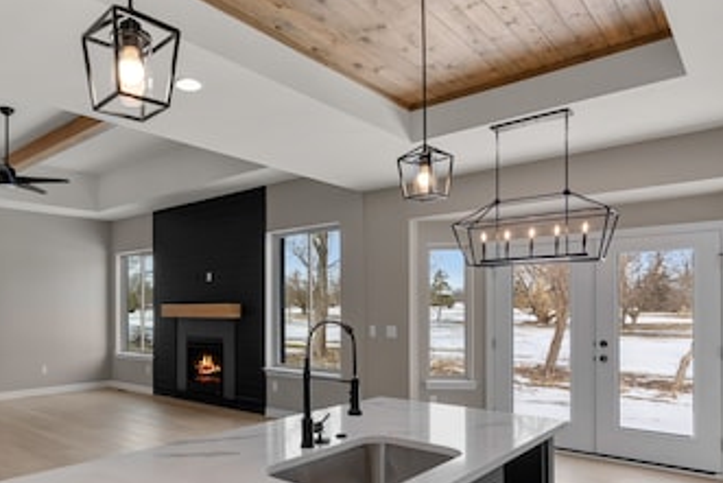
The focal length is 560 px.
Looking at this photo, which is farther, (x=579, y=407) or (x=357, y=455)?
(x=579, y=407)

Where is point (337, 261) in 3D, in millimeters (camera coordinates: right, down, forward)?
(-338, 256, 6481)

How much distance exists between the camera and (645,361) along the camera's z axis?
5.17m

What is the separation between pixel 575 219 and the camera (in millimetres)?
5324

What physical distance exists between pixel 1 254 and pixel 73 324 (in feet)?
5.00

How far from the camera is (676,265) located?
517 cm

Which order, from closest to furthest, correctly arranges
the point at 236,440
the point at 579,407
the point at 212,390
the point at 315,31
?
the point at 236,440 → the point at 315,31 → the point at 579,407 → the point at 212,390

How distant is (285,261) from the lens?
22.8 ft

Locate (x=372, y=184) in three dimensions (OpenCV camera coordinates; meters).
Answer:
(0.04, -0.53, 5.83)

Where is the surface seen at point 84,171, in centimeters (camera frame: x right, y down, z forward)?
(-400, -99, 761)

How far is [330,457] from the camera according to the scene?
1986mm

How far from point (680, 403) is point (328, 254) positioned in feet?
11.6

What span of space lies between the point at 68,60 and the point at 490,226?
162 inches

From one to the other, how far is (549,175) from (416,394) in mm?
2331

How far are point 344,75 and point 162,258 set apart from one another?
205 inches

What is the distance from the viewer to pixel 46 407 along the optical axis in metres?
6.60

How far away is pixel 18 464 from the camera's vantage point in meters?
4.16

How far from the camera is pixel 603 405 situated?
5.26 meters

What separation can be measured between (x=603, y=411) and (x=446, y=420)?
129 inches

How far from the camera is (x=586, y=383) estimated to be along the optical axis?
5.34 meters

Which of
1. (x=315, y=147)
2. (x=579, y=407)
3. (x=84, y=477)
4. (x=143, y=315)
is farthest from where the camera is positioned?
(x=143, y=315)

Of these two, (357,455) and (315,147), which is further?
(315,147)
